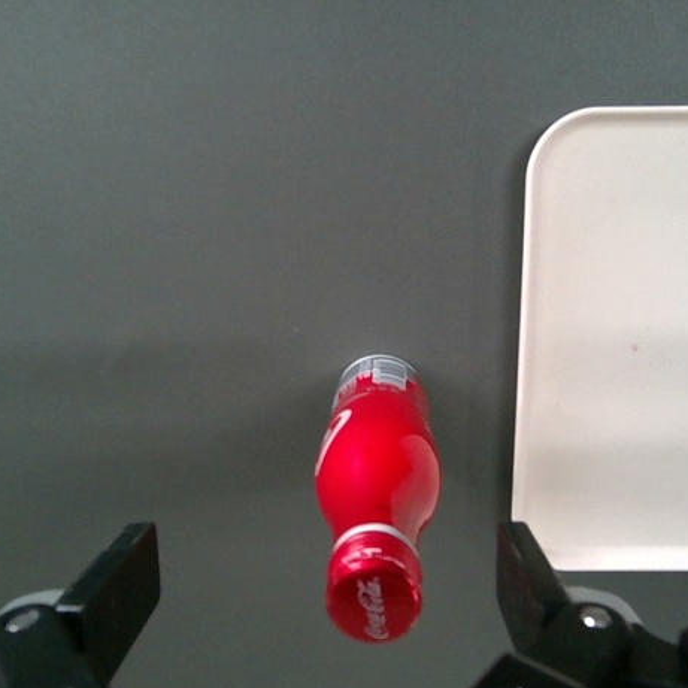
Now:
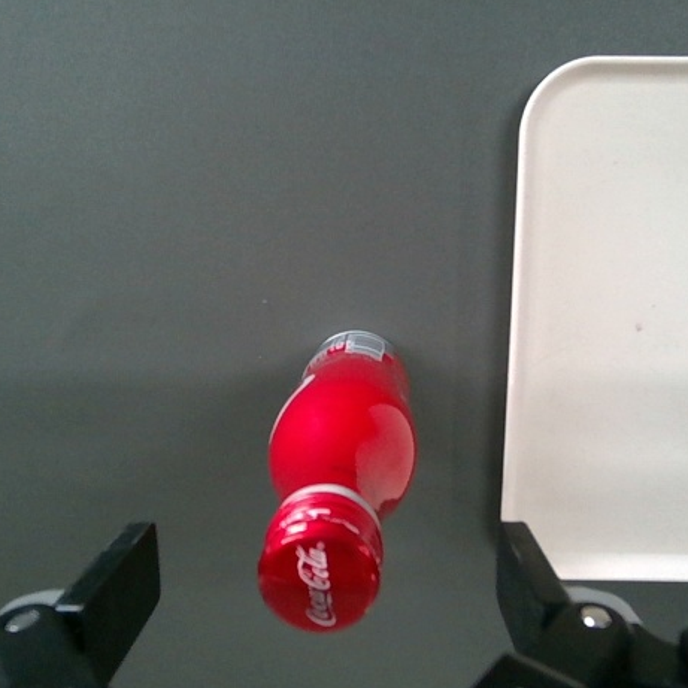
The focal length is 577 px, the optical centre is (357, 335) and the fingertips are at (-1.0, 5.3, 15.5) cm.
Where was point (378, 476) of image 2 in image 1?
[413, 508]
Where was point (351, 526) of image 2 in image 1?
[398, 562]
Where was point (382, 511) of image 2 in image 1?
[418, 538]
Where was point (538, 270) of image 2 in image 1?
[543, 298]
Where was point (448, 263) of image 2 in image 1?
[462, 292]
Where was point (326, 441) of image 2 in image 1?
[369, 480]
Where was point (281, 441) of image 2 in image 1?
[328, 477]
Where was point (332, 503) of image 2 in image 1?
[381, 541]
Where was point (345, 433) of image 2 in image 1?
[384, 471]
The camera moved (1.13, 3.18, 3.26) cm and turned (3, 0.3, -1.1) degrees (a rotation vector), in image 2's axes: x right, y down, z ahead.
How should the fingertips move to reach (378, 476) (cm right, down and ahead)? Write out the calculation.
Same point in image 1: (413, 508)
Lens distortion: small
Corrected for the turn = (413, 508) rotated by (-3, -0.3, 1.1) degrees = (407, 542)
Disparity in y = 542 - 476 = 66 px
Pixels from centre = 542 - 335 = 207 px
Depth = (focal length * move down - pixels from centre * move ahead) / disparity = (577 * 3.18 - 207 * 3.26) / 66 = (1834.86 - 674.82) / 66 = 1160.04 / 66 = 17.6 cm
Right of the camera = (x - centre x) * depth / focal length = (378 - 357) * 17.6 / 577 = 0.6 cm
Down from the camera = (y - centre y) * depth / focal length = (476 - 335) * 17.6 / 577 = 4.3 cm
Offset = (right, down, depth) - fingertips = (0.6, 4.3, 17.6) - (-1.0, 5.3, 15.5) = (1.6, -1.0, 2.1) cm
Is that point where the fingertips would close? no
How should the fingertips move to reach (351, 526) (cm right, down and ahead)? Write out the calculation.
Same point in image 1: (398, 562)
Lens distortion: small
Corrected for the turn = (398, 562) rotated by (-3, -0.3, 1.1) degrees = (391, 598)
Disparity in y = 598 - 526 = 72 px
Pixels from centre = 598 - 335 = 263 px
Depth = (focal length * move down - pixels from centre * move ahead) / disparity = (577 * 3.18 - 263 * 3.26) / 72 = (1834.86 - 857.38) / 72 = 977.48 / 72 = 13.6 cm
Right of the camera = (x - centre x) * depth / focal length = (351 - 357) * 13.6 / 577 = -0.1 cm
Down from the camera = (y - centre y) * depth / focal length = (526 - 335) * 13.6 / 577 = 4.5 cm
Offset = (right, down, depth) - fingertips = (-0.1, 4.5, 13.6) - (-1.0, 5.3, 15.5) = (0.9, -0.8, -1.9) cm
Is that point where the fingertips would close? maybe
